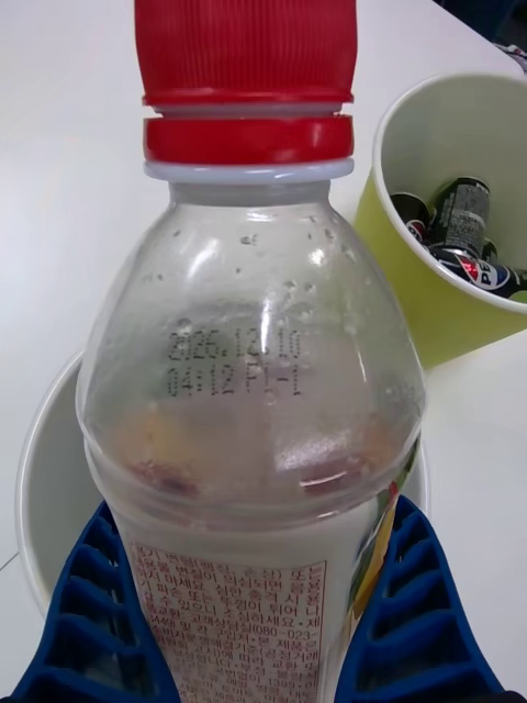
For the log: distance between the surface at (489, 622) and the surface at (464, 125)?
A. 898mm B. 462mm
B

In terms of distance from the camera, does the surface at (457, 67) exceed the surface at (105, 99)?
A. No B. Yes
B

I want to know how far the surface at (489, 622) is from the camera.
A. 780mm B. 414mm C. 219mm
B

